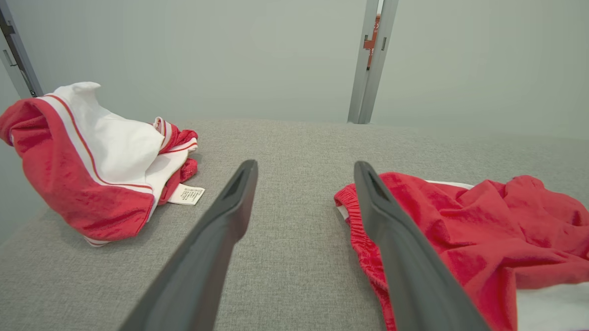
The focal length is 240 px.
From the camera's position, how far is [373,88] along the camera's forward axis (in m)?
0.730

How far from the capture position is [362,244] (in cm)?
19.8

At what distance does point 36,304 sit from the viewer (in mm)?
180

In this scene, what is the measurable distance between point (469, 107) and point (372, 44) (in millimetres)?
390

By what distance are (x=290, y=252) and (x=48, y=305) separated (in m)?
0.193

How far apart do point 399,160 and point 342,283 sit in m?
0.213

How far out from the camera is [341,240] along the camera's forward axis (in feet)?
0.773

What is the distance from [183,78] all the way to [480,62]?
2.891ft

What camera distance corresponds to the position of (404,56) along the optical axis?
67.5 cm

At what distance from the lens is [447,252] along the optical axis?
0.199 meters

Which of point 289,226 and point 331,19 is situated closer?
point 289,226

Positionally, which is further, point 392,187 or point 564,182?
point 564,182

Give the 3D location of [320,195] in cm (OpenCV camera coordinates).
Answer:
(3.0, 3.5, 28.3)

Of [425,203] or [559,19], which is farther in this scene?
[559,19]

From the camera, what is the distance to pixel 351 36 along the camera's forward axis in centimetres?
64.7

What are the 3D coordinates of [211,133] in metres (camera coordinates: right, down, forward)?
(-0.139, -0.054, 0.408)

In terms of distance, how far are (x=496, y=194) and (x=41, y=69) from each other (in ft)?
3.663

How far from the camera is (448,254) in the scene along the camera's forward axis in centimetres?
19.6

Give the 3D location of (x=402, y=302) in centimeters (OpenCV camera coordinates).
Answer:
(2.8, 3.6, 6.3)

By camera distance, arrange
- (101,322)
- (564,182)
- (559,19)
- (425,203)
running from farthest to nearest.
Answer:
(559,19) > (564,182) > (425,203) > (101,322)

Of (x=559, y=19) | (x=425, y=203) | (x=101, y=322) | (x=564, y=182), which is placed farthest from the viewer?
(x=559, y=19)

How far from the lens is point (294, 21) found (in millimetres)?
626

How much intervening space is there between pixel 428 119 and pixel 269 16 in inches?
22.94
